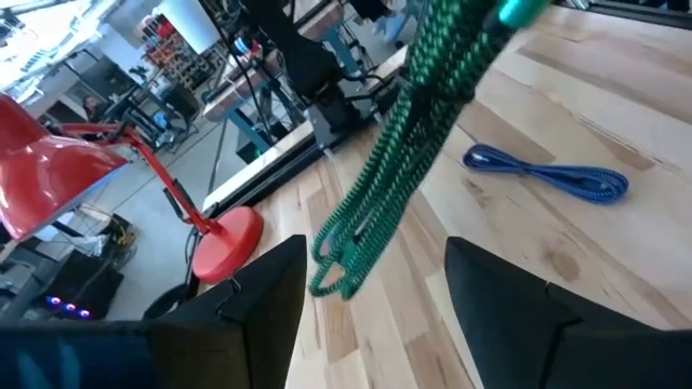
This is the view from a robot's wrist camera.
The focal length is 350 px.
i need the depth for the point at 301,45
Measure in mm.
532 mm
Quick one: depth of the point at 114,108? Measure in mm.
5021 mm
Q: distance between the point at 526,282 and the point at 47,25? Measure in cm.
615.6 cm
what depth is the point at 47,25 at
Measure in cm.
436.7 cm
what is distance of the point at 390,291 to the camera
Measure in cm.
37.5 cm
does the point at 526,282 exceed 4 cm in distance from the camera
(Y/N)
Y
